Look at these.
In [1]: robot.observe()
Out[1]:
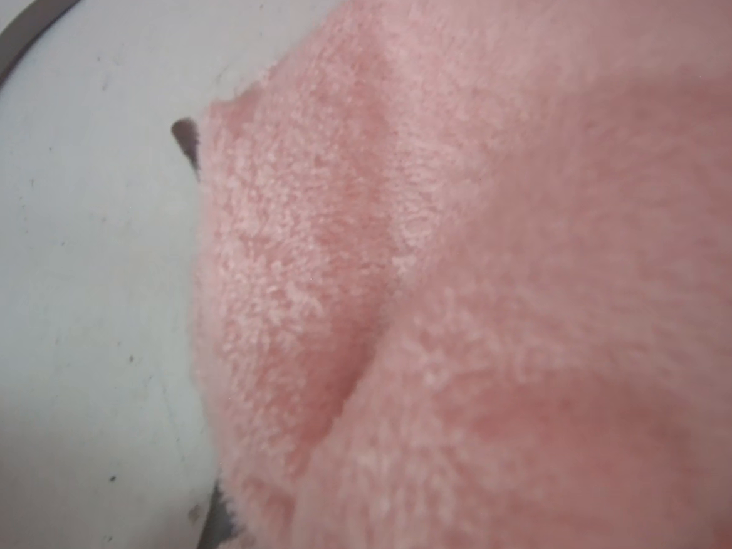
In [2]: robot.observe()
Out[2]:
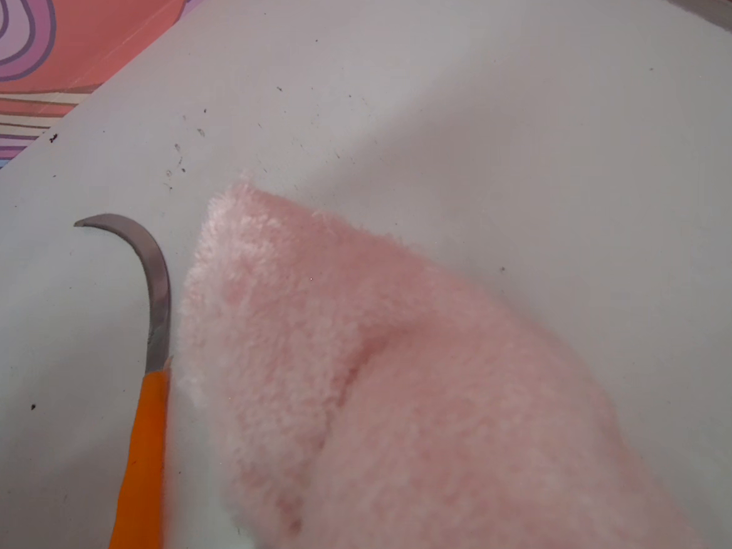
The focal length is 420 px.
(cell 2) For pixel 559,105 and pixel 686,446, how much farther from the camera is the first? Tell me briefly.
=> Estimated 7 centimeters.
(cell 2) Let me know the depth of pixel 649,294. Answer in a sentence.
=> I'd estimate 20 centimeters.
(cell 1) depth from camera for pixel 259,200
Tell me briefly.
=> About 9 centimeters.
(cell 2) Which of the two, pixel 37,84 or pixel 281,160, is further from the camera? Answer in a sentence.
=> Pixel 37,84 is deeper.
